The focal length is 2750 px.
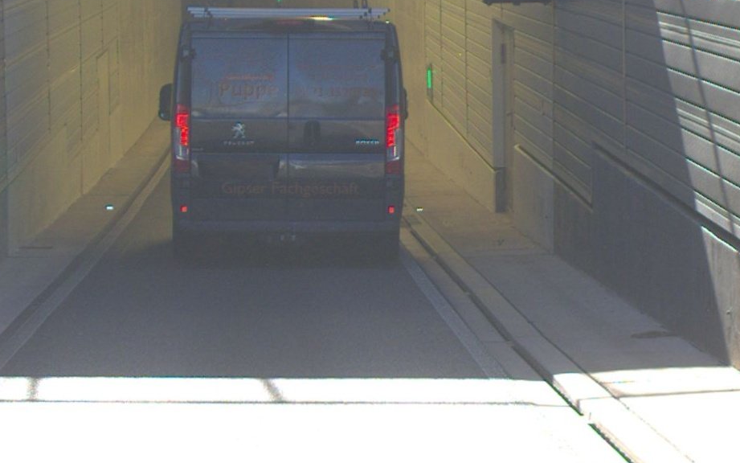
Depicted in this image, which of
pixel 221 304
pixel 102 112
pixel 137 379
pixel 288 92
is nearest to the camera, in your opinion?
pixel 137 379

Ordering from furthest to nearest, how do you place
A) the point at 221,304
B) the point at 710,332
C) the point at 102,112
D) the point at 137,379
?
the point at 102,112
the point at 221,304
the point at 710,332
the point at 137,379

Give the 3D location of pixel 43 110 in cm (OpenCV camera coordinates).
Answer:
(-308, -114, 2590)

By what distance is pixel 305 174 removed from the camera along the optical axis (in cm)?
2308

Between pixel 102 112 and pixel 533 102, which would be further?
pixel 102 112

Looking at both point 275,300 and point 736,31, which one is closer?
point 736,31

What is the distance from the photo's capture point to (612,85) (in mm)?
21867

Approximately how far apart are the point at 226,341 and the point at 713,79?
3.38m

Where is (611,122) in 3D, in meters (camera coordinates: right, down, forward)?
(1.93, -0.86, 21.98)

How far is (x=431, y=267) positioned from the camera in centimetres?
2343

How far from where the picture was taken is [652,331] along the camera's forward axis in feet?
56.8

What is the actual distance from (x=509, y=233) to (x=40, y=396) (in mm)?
13494

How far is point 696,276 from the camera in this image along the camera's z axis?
17.4m

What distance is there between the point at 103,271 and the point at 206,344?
587 centimetres

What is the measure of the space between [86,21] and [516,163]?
514cm

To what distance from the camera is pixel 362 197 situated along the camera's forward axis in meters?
23.1

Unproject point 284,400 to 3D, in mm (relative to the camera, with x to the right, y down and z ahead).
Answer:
(-430, 837, 13770)

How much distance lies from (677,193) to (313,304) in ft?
9.69

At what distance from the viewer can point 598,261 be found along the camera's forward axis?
75.9ft

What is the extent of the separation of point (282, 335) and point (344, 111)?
19.0 ft

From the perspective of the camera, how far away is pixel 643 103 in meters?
20.1

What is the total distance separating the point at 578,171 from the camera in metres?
24.8

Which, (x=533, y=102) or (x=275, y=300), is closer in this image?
(x=275, y=300)
